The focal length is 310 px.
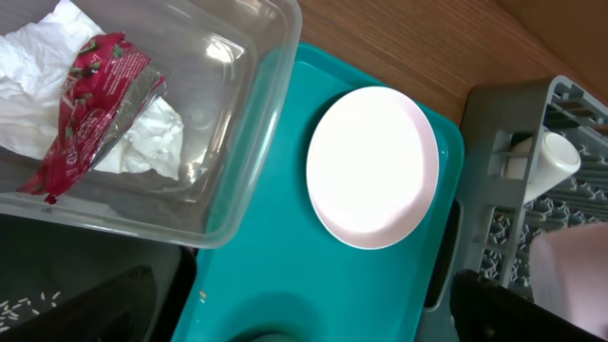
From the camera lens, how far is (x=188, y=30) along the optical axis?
0.282 m

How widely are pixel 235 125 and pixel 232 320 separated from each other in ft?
0.660

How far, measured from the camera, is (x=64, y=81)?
8.66 inches

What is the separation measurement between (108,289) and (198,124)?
23.8 cm

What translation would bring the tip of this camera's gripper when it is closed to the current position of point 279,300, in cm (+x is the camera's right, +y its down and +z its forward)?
(-2.8, 10.9, 24.6)

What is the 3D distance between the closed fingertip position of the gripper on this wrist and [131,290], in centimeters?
4.8

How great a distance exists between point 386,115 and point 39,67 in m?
0.325

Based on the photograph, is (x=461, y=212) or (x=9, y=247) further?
(x=461, y=212)

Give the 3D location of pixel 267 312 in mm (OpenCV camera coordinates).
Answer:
(-42, 153, 336)

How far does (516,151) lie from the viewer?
0.366 m

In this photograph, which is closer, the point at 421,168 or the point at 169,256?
the point at 169,256

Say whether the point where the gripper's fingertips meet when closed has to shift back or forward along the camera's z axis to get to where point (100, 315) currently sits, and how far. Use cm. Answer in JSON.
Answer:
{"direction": "back", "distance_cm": 2.5}

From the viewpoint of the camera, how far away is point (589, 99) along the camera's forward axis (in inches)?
15.42

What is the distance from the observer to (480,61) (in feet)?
1.461

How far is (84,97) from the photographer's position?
20.4cm

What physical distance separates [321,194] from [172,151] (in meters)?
0.163

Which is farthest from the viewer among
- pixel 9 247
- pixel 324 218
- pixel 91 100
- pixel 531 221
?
pixel 531 221

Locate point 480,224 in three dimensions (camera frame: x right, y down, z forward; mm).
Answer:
(219, 66, 384)

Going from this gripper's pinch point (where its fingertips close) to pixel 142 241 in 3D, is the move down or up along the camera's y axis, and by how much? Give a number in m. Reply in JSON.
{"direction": "down", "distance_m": 0.030}

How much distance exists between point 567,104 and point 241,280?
0.477 meters

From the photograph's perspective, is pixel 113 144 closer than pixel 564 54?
Yes

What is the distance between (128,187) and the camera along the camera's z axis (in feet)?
0.884

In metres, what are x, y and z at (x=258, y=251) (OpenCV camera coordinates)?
(-0.050, 0.084, 0.327)

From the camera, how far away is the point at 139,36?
266mm

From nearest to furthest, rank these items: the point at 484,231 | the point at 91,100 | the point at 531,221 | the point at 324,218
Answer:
the point at 91,100
the point at 324,218
the point at 484,231
the point at 531,221

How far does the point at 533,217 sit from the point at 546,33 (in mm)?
292

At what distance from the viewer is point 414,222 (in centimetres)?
39.4
